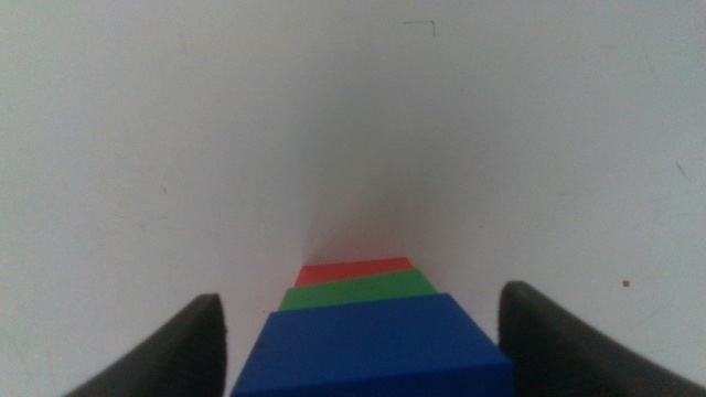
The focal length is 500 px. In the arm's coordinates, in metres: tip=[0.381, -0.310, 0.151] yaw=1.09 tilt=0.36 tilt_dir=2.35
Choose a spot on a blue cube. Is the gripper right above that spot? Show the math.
Blue cube: at (368, 351)
Spot straight below the gripper: (369, 328)
Error right in the image ≈ -0.001 m
Error up in the image ≈ -0.004 m
Image right, in the arm's axes = (cos(yaw), sin(yaw)) = (cos(1.09), sin(1.09)) = (0.462, 0.887)
Image up, in the arm's axes = (-sin(yaw), cos(yaw)) = (-0.887, 0.462)
Move = error right × image right + error up × image up = -0.001 × (0.462, 0.887) + (-0.004) × (-0.887, 0.462) = (0.003, -0.003) m
Goal = tip + move = (0.381, -0.310) + (0.003, -0.003) = (0.384, -0.313) m
Distance to move = √(0.003² + (-0.003)²) = 0.004 m
Lined up (within 0.02 m)? 0.004 < 0.02, so yes
